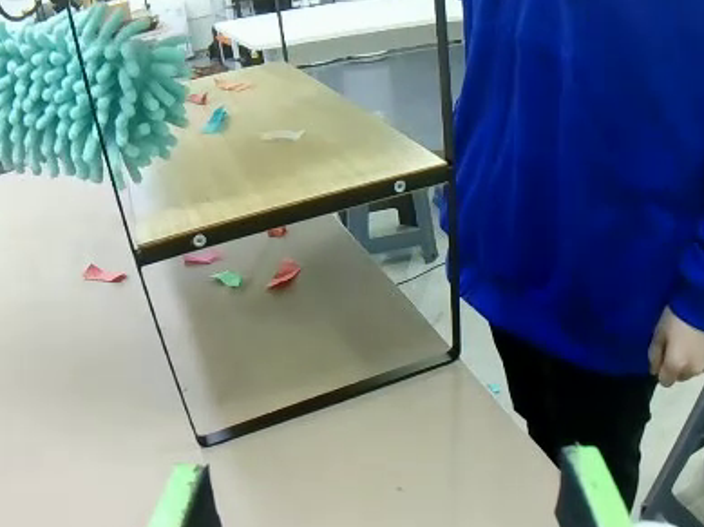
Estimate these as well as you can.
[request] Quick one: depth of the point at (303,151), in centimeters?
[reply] 45.8cm.
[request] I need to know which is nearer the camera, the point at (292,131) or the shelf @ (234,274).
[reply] The point at (292,131).
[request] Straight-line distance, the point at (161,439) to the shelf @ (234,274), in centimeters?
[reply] 22.8cm.
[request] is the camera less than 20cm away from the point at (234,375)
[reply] No.
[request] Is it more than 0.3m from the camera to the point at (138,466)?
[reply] Yes.
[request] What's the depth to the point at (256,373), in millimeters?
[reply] 504mm.
